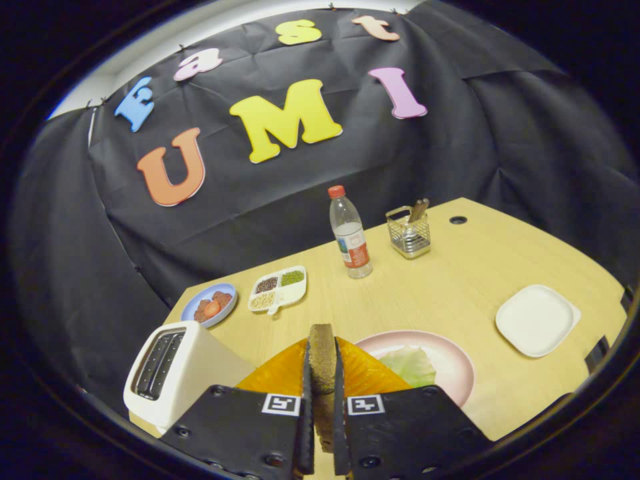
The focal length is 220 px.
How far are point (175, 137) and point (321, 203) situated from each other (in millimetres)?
704

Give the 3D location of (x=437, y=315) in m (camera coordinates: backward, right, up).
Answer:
(-0.296, 0.194, -0.144)

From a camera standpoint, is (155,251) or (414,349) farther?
(155,251)

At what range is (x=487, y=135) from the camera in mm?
644

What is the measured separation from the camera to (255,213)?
775 mm

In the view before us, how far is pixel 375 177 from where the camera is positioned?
77.6 centimetres

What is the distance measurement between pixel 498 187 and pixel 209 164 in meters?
1.285

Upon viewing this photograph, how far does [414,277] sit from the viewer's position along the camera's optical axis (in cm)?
42.0

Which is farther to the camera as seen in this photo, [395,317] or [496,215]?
[496,215]

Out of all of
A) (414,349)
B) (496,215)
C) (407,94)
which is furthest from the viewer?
(407,94)

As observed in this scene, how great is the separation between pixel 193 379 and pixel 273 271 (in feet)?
1.732

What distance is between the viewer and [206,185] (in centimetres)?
71.1

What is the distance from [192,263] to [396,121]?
1.064 metres

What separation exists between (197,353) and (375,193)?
79.9cm

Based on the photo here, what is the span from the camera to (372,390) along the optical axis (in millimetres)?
69

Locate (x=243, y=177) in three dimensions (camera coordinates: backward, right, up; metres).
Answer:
(-0.729, -0.284, 0.264)

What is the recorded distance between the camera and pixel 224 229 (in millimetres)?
775

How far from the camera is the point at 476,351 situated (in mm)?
196

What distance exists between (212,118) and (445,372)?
3.382 feet

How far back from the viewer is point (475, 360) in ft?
0.597

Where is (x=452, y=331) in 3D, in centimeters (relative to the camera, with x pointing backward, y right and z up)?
(-25.2, 20.0, -15.9)

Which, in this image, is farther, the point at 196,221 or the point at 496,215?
the point at 196,221

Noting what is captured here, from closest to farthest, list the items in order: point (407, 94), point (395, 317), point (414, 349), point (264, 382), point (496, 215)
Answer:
point (264, 382) → point (414, 349) → point (395, 317) → point (496, 215) → point (407, 94)
